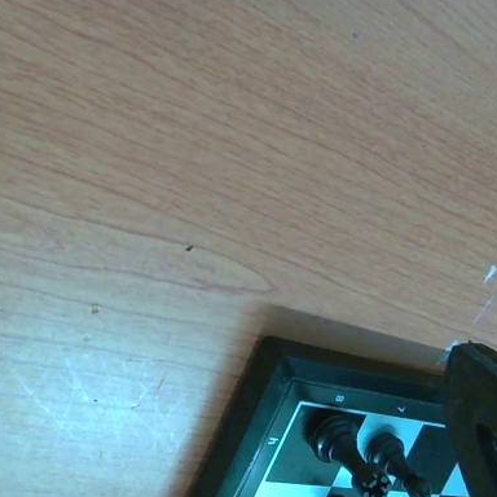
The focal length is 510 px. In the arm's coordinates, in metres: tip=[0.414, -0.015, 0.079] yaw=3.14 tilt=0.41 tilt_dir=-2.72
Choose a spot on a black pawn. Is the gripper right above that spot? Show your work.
Black pawn: at (386, 449)
Spot straight below the gripper: (131, 254)
Gap right in the picture ≈ 0.086 m
Gap up in the picture ≈ -0.084 m
Picture right, in the arm's axes = (cos(yaw), sin(yaw)) = (cos(3.14), sin(3.14)) = (-1.000, 0.002)
Picture up, in the arm's axes = (-sin(yaw), cos(yaw)) = (-0.002, -1.000)
Move = gap right · picture right + gap up · picture up = 0.086 · (-1.000, 0.002) + (-0.084) · (-0.002, -1.000) = (-0.086, 0.084) m
Goal = tip + move = (0.414, -0.015) + (-0.086, 0.084) = (0.328, 0.069) m
Length of the move = √((-0.086)² + 0.084²) = 0.120 m
Lined up (within 0.02 m)? 0.120 ≥ 0.02, so no
